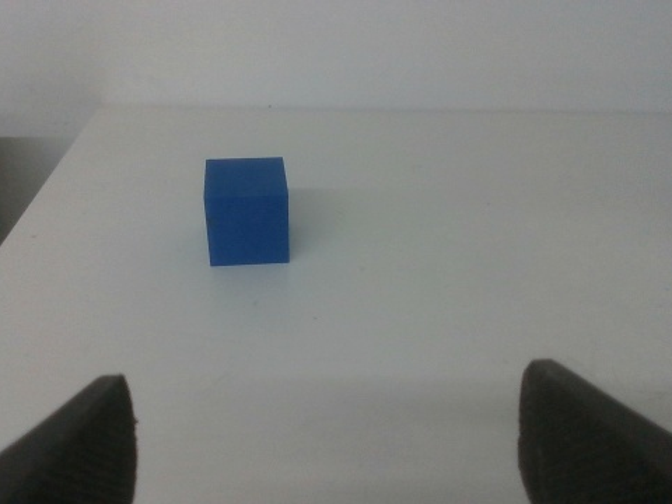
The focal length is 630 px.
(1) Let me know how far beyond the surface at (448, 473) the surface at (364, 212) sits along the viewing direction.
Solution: approximately 18.5 cm
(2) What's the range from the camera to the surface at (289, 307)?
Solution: approximately 37.1 cm
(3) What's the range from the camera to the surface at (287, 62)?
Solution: approximately 60.3 cm
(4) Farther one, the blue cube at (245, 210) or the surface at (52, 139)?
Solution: the surface at (52, 139)
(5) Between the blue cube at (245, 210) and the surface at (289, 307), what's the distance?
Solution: approximately 6.4 cm
